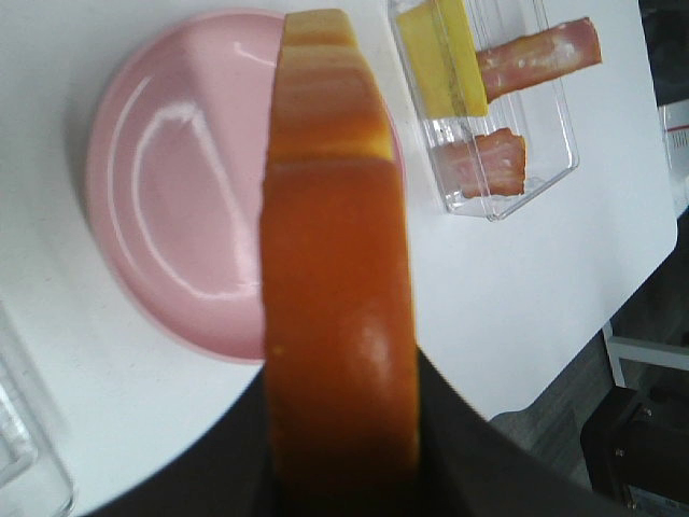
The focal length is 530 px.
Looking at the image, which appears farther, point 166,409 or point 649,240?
point 649,240

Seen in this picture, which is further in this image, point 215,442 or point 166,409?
point 166,409

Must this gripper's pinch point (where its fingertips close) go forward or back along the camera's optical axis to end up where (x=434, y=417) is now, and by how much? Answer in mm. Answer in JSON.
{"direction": "back", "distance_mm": 38}

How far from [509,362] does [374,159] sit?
475 millimetres

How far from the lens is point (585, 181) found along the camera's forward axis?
58.1 cm

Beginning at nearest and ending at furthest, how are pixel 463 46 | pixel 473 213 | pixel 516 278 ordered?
pixel 463 46 → pixel 473 213 → pixel 516 278

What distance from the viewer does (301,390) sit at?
0.215 ft

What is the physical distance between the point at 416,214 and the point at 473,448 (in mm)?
359

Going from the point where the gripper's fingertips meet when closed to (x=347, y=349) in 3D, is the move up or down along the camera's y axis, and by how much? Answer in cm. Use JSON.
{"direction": "up", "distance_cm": 1.8}

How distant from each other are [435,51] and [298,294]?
36.3 cm

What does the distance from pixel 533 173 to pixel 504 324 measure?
0.14m

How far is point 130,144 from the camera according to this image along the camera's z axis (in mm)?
287

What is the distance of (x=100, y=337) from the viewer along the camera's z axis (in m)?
0.28

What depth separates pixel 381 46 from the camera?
1.333 ft

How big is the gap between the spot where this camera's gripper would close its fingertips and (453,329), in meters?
0.35

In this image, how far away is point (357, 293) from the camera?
0.06m

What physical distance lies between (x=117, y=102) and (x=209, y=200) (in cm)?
7.3

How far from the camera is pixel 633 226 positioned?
2.126 ft

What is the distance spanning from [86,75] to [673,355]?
82.24 inches

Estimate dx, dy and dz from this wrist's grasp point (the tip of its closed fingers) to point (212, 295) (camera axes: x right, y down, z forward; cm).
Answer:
(-7.6, 0.4, 19.3)

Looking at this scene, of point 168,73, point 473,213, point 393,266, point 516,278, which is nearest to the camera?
point 393,266

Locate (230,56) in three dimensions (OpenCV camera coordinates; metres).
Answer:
(-0.068, -0.108, 0.325)

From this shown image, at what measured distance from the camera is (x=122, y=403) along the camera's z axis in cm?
28.9

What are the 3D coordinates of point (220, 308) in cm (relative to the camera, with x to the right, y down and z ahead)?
(-7.2, 4.4, 31.5)

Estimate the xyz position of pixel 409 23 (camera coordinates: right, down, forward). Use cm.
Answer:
(5.1, -15.9, 40.2)

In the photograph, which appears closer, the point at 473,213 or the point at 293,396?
the point at 293,396

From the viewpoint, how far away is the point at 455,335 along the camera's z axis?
1.496 feet
